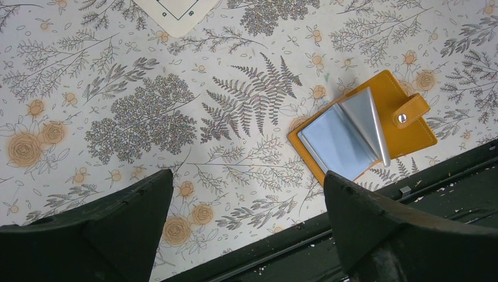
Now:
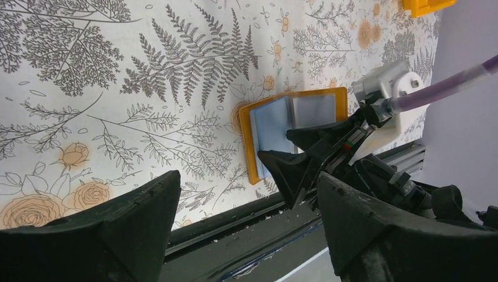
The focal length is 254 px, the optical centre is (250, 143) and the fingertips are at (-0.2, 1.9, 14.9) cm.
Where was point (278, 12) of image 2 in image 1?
[305, 30]
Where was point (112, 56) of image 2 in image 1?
[190, 123]
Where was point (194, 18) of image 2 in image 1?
[233, 75]
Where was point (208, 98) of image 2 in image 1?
[264, 126]
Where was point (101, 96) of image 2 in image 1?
[191, 149]
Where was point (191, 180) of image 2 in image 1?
[270, 193]
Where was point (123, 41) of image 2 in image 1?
[193, 112]
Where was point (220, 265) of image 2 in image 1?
[327, 270]
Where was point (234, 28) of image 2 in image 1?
[267, 65]
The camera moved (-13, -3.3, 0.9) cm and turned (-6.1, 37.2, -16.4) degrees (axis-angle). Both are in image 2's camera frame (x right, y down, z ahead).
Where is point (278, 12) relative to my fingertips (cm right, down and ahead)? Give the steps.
Match in image 1: (305, 30)
Lens distortion: small
Corrected for the turn = (305, 30) rotated by (6.1, -37.2, 16.4) degrees = (171, -12)
Disparity in x = 171 - 278 = -107 px
Pixels from centre = 171 - 250 = -79 px
Depth = (focal length * move right - pixels from centre * move ahead) / disparity = (254 * (-13) - (-79) * 0.9) / (-107) = (-3302 - (-71.1)) / (-107) = -3230.9 / (-107) = 30.2 cm
Right of the camera ≈ 3.4 cm
Down from the camera ≈ -15.8 cm
Offset = (right, down, depth) - fingertips = (3.4, -15.8, 30.2) - (-0.2, 1.9, 14.9) = (3.6, -17.7, 15.3) cm
Would closing now pinch that exact spot? no
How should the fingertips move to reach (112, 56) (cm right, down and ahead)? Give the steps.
Match in image 1: (190, 123)
Lens distortion: small
Corrected for the turn = (190, 123) rotated by (6.1, -37.2, 16.4) degrees = (-39, 19)
Disparity in x = -39 - 112 = -151 px
Pixels from centre = -39 - 250 = -289 px
Depth = (focal length * move right - pixels from centre * move ahead) / disparity = (254 * (-13) - (-289) * 0.9) / (-151) = (-3302 - (-260.1)) / (-151) = -3041.9 / (-151) = 20.1 cm
Right of the camera ≈ -11.1 cm
Down from the camera ≈ -7.0 cm
Offset = (right, down, depth) - fingertips = (-11.1, -7.0, 20.1) - (-0.2, 1.9, 14.9) = (-10.9, -8.9, 5.2) cm
Would closing now pinch that exact spot? no
